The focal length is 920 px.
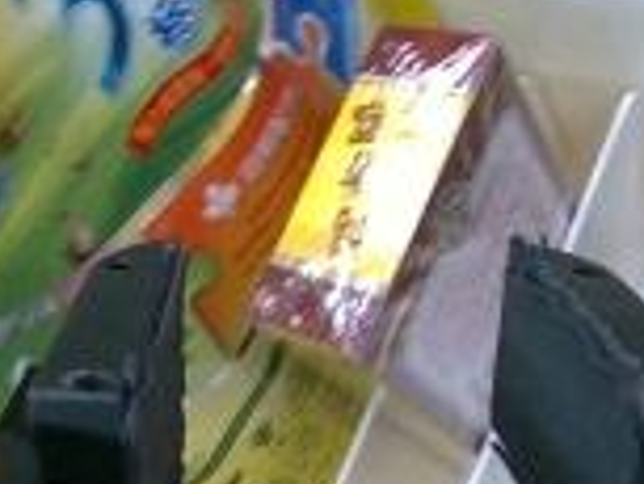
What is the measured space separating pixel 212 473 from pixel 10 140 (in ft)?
0.240

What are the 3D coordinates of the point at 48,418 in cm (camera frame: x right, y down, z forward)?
(-2.1, 1.4, 7.0)

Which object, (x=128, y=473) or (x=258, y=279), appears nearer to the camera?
(x=128, y=473)

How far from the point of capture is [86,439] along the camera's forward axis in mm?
70

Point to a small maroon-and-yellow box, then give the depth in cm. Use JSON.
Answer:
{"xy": [389, 191], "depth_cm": 14.7}

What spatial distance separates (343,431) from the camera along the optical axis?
19.2cm

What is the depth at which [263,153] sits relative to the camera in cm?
15.8

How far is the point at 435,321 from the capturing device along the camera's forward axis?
15.7 centimetres

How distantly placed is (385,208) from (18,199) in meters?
0.056

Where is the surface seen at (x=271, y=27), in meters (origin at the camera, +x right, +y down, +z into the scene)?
(-0.009, -0.037, 0.159)

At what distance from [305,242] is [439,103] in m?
0.031

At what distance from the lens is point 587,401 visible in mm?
81

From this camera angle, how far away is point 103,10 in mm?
131

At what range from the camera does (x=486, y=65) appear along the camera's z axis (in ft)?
0.486

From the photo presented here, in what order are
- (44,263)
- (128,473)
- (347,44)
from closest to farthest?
(128,473) < (44,263) < (347,44)

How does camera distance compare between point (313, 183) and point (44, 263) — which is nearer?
point (44, 263)

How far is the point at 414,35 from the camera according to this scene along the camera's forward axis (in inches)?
6.14

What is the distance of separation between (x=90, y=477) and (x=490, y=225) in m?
0.107
